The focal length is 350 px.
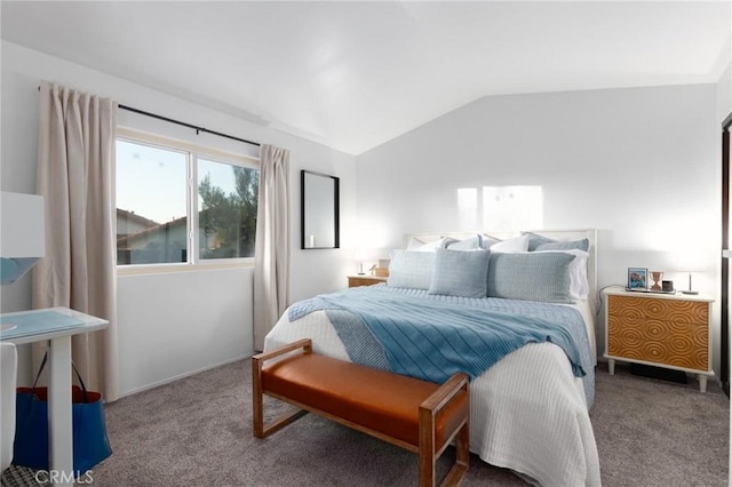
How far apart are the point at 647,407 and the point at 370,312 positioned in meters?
1.95

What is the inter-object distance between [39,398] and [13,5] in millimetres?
2023

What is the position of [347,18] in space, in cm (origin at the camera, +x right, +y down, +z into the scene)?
(-13, -151, 236)

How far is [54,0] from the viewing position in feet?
6.14

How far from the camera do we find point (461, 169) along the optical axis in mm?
3977

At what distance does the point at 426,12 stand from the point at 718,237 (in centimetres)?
286

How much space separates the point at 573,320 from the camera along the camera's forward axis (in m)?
2.13

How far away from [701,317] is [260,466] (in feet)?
10.3

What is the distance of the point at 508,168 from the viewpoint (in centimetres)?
370

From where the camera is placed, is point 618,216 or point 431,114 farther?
point 431,114

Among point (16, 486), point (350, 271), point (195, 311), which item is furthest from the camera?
point (350, 271)

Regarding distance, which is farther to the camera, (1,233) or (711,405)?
(711,405)

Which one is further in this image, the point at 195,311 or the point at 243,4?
the point at 195,311

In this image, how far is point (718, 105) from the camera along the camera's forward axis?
9.33 ft

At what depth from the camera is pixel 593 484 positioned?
144cm

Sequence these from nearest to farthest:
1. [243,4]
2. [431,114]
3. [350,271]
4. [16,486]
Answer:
[16,486] → [243,4] → [431,114] → [350,271]

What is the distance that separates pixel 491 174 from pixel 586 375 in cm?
233

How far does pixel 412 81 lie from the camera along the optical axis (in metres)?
3.29

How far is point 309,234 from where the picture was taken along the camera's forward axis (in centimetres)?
408

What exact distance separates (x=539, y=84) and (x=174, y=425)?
159 inches

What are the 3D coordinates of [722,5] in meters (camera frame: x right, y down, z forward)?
(2.07, -1.39, 2.04)

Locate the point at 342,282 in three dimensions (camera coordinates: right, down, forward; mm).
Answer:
(-308, 518, 4613)

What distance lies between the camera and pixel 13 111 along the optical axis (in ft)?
6.86
